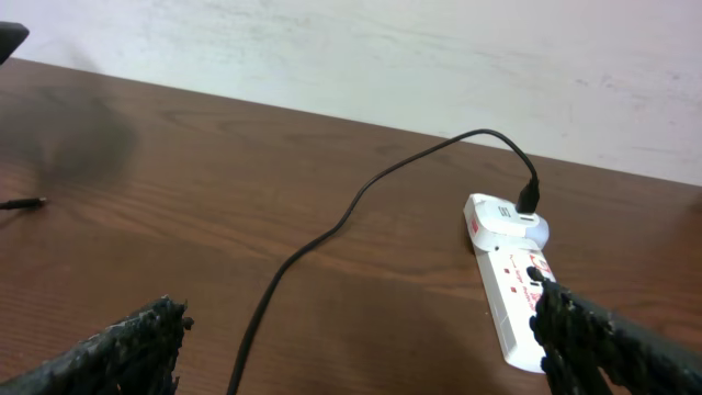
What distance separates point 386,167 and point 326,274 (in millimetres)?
221

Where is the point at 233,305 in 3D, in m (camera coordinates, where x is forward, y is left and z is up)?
(0.281, 0.091, -0.087)

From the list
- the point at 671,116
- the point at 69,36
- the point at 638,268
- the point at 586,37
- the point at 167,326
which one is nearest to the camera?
the point at 167,326

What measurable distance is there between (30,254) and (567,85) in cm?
68.6

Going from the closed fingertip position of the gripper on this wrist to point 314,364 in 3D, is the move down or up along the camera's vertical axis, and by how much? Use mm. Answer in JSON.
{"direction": "down", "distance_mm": 84}

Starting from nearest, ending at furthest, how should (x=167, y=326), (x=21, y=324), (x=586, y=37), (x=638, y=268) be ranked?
(x=167, y=326)
(x=21, y=324)
(x=638, y=268)
(x=586, y=37)

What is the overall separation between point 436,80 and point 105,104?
0.506 metres

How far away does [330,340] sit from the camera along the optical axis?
268mm

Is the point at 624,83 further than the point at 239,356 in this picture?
Yes

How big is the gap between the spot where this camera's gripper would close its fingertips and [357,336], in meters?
0.194

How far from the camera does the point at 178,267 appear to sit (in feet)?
0.996

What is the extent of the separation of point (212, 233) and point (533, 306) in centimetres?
29.3

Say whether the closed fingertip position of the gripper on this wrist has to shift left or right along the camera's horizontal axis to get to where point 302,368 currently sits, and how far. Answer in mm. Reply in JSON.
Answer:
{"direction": "left", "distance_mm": 32}

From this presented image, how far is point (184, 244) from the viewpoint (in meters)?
0.326

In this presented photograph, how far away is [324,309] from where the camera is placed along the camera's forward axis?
0.951ft

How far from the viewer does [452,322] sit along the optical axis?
298 mm

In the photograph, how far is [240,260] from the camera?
321 millimetres

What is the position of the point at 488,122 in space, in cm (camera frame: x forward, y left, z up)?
(58.8, -23.3, 12.2)

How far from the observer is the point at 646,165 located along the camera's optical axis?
1.952 ft

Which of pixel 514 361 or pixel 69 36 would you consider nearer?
pixel 514 361

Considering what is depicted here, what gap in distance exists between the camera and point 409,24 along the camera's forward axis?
52.1cm

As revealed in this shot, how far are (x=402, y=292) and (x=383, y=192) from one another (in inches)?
6.13

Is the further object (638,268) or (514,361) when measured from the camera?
(638,268)

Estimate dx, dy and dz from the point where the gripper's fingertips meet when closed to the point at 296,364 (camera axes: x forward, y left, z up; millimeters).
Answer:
(154, 36, -83)

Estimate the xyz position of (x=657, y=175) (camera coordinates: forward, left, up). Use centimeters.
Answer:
(60.2, -52.9, 3.6)

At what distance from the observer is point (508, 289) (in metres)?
0.304

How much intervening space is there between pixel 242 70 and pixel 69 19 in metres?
0.291
